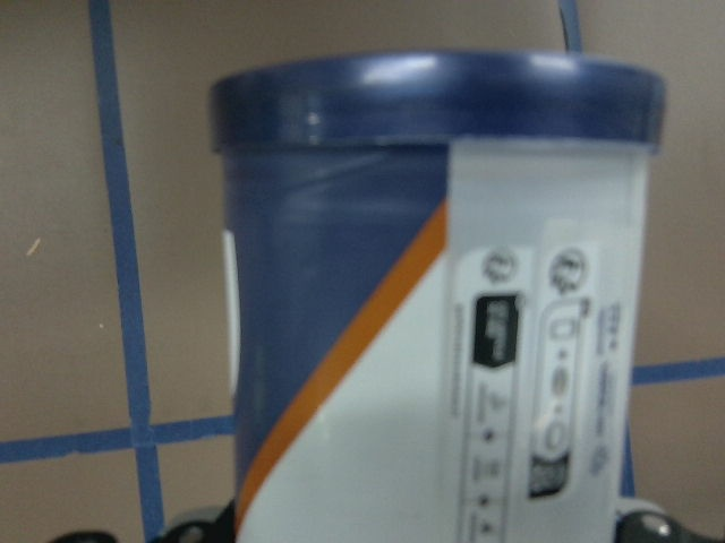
| camera-nearest of point (608,83) and point (671,308) | Point (608,83). |
| camera-nearest of point (299,48) and point (610,353) | Point (610,353). |
| estimated 3D distance, point (324,353) to point (368,213) | 2 cm. |
| point (510,368) depth estimate | 7 cm. |
| range to point (324,353) | 7 cm. |
| camera range to point (368,213) | 6 cm. |
| point (299,48) to point (610,353) dist | 22 cm. |
| Distance (point (671,308), point (608,83)) | 24 cm. |
